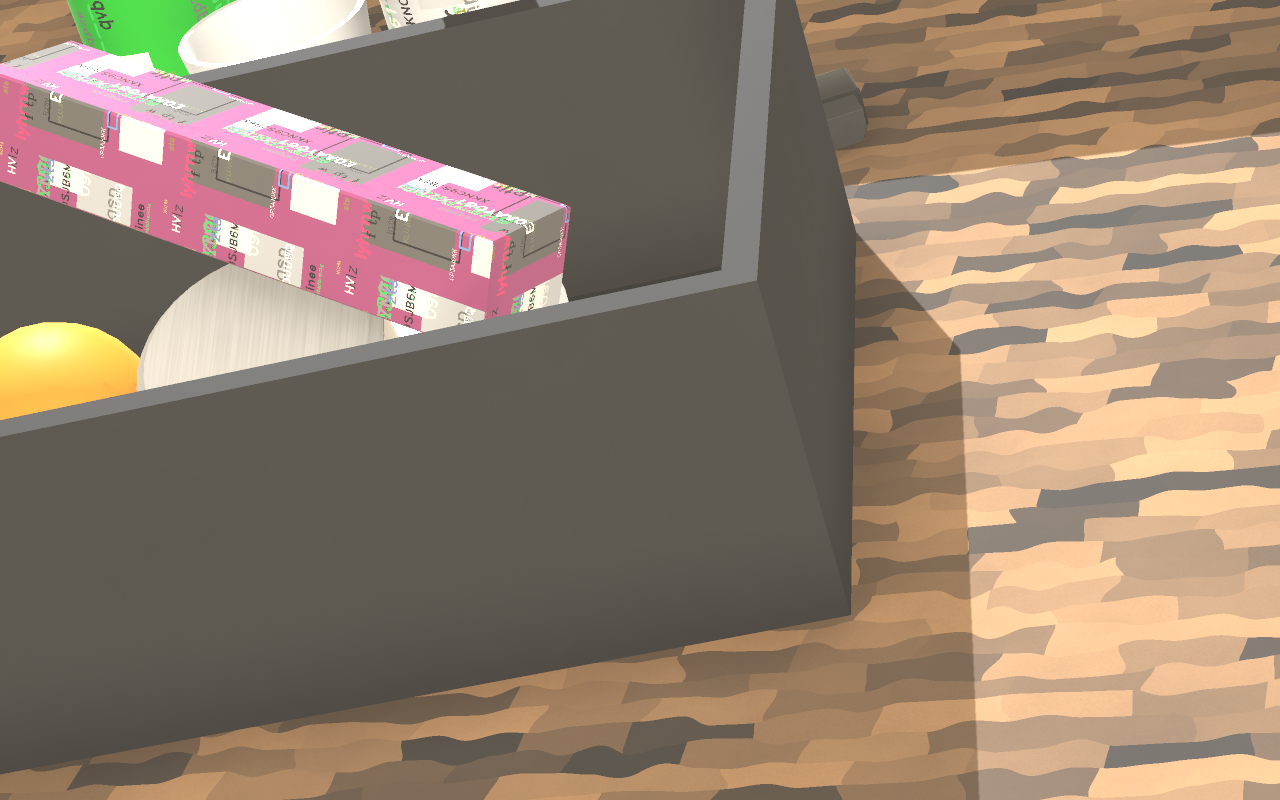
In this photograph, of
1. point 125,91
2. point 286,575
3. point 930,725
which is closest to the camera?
point 930,725

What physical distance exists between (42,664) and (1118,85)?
0.495 m

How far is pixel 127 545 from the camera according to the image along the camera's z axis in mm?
1040

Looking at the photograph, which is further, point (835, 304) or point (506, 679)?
point (835, 304)

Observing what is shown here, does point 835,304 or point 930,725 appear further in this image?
point 835,304

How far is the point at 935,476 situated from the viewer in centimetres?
109.4

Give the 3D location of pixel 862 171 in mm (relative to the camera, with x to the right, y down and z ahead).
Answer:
(86, -89, 1304)

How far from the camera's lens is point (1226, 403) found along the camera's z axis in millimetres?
1085

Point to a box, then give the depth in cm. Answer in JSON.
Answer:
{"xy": [276, 191], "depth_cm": 106.8}

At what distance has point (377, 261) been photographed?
105.5 cm

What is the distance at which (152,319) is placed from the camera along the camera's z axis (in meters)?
1.286

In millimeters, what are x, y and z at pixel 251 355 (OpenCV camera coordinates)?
(-126, -14, 1084)

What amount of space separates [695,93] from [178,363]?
0.238 m

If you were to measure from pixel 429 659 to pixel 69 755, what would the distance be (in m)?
0.125

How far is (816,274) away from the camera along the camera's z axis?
1.119m

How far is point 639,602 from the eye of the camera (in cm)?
103.9

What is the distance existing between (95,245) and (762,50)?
11.56 inches

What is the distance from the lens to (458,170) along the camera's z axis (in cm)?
108.3
